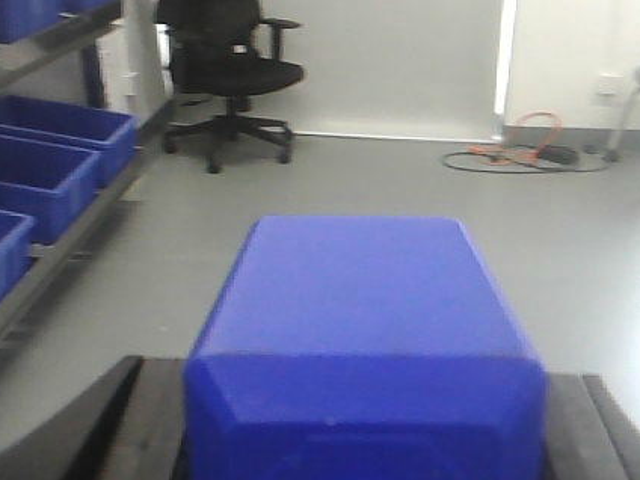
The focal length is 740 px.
<question>From the camera, how far is pixel column 83, row 74? Answer in a sentence.</question>
<answer>In this image, the depth of pixel column 83, row 74 is roughly 2.81 m.</answer>
<question>Based on this photo, what's the distance between the knobbed block at column 366, row 455 and pixel column 343, row 234? Answer in a sentence.</question>
<answer>Going straight from the knobbed block at column 366, row 455 to pixel column 343, row 234 covers 0.05 m.</answer>
<question>Tell me the depth offset from the knobbed block at column 366, row 455 to pixel column 470, row 95. Answer in a sentence.</question>
<answer>Along the optical axis, pixel column 470, row 95 is offset behind the knobbed block at column 366, row 455 by 3.41 m.</answer>
<question>Camera distance of pixel column 195, row 154? Answer in a sentence.</question>
<answer>The camera is separated from pixel column 195, row 154 by 3.41 m.</answer>
<question>Where along the depth axis is pixel column 343, row 234, counting from the camera? Answer in a sentence.</question>
<answer>Seen from the camera, pixel column 343, row 234 lies at a depth of 0.13 m.</answer>
<question>Say the depth of pixel column 332, row 86. Answer in a sentence.</question>
<answer>Looking through the camera, pixel column 332, row 86 is about 3.57 m away.</answer>
<question>Tell me the distance from the camera to pixel column 387, row 397. Answer in a sentence.</question>
<answer>Pixel column 387, row 397 has a depth from the camera of 0.09 m.</answer>
